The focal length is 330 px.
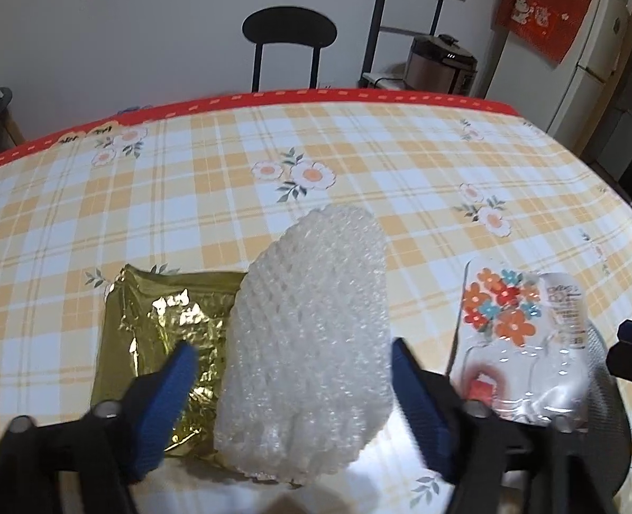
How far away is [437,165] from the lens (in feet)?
1.04

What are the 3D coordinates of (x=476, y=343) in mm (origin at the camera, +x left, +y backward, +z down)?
(-106, -190, 55)

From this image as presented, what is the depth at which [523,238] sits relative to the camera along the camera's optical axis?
26.9cm

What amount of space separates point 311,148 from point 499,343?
23.4cm

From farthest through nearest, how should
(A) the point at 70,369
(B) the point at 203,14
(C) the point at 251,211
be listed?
(B) the point at 203,14, (C) the point at 251,211, (A) the point at 70,369

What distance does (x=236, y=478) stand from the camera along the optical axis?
13.2 cm

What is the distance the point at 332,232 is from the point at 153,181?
0.19 meters

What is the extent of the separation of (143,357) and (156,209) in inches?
5.14

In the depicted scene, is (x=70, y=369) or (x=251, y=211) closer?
(x=70, y=369)

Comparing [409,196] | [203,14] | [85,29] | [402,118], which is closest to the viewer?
[409,196]

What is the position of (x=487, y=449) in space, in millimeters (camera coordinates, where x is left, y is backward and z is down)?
(-39, -56, 42)

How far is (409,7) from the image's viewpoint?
3.499 ft

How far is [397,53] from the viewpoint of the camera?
4.110 feet

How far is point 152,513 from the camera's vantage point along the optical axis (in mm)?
110

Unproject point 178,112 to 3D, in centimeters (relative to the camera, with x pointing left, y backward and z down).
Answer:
(15.6, -32.7, -16.9)

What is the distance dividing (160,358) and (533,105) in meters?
1.84

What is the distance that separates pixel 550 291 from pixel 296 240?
212mm

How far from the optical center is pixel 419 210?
0.27m

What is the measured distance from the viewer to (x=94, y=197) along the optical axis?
0.23 meters

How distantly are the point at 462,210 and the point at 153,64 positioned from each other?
3.451 feet

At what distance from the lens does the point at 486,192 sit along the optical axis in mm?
302

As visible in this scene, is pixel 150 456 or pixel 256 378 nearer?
pixel 150 456

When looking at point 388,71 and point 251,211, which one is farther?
point 388,71
